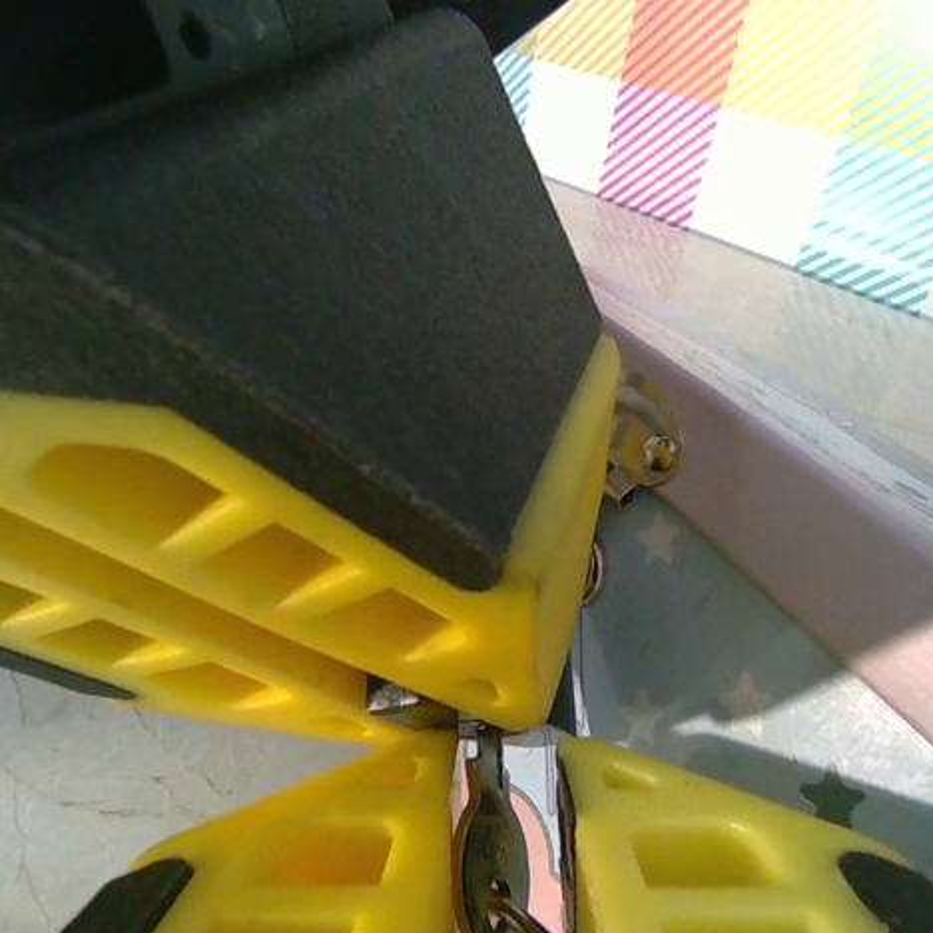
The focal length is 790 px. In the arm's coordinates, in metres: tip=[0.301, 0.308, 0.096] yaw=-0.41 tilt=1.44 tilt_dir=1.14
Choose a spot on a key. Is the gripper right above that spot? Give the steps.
Key: at (515, 878)
Spot straight below the gripper: (513, 776)
Offset right in the picture ≈ 0.000 m
Offset up in the picture ≈ -0.012 m
Picture right, in the arm's axes = (cos(yaw), sin(yaw)) = (cos(-0.41), sin(-0.41)) = (0.917, -0.399)
Picture up, in the arm's axes = (-sin(yaw), cos(yaw)) = (0.399, 0.917)
Move = offset right × picture right + offset up × picture up = 0.000 × (0.917, -0.399) + (-0.012) × (0.399, 0.917) = (-0.005, -0.011) m
Goal = tip + move = (0.301, 0.308) + (-0.005, -0.011) = (0.296, 0.297) m
Distance to move = √((-0.005)² + (-0.011)²) = 0.012 m
Lined up (within 0.02 m)? 0.012 < 0.02, so yes
